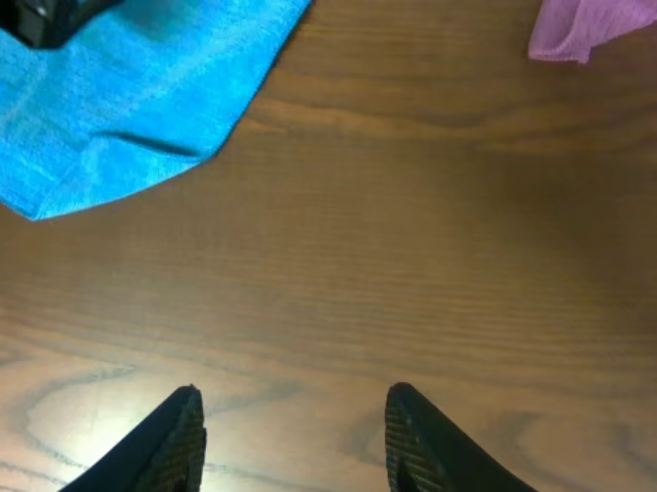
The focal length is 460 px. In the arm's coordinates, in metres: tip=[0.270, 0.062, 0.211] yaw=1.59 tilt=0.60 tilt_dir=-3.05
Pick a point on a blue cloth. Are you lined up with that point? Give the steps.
Blue cloth: pixel (69, 126)
Where the gripper would land, going straight down: (304, 356)
Error right in the image: about -0.175 m
Error up in the image: about 0.165 m
Image right, in the arm's axes = (cos(yaw), sin(yaw)) = (cos(1.59), sin(1.59)) = (-0.019, 1.000)
Image up, in the arm's axes = (-sin(yaw), cos(yaw)) = (-1.000, -0.019)
Move = error right * image right + error up * image up = -0.175 * (-0.019, 1.000) + 0.165 * (-1.000, -0.019) = (-0.162, -0.178) m
Goal = tip + move = (0.270, 0.062) + (-0.162, -0.178) = (0.108, -0.116) m
Length of the move = sqrt((-0.162)^2 + (-0.178)^2) = 0.241 m
Lined up (within 0.02 m)? 0.241 >= 0.02, so no
